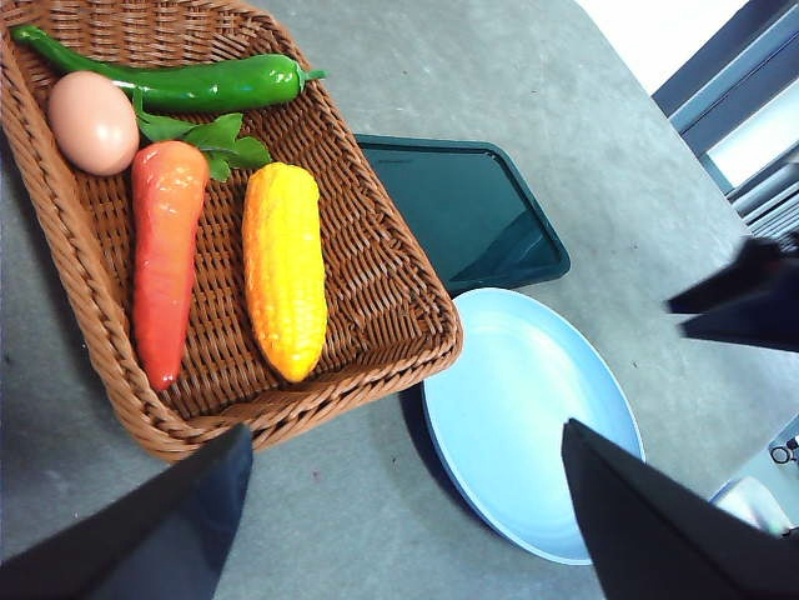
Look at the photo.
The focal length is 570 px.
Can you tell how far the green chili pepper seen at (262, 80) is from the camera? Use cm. Its depth is about 37.4 centimeters.
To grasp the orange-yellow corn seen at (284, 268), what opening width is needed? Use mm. Probably around 43 millimeters.
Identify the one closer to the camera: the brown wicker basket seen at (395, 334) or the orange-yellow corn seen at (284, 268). The closer one is the orange-yellow corn.
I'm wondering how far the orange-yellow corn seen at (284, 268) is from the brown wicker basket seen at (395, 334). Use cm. Approximately 8.6 centimeters.
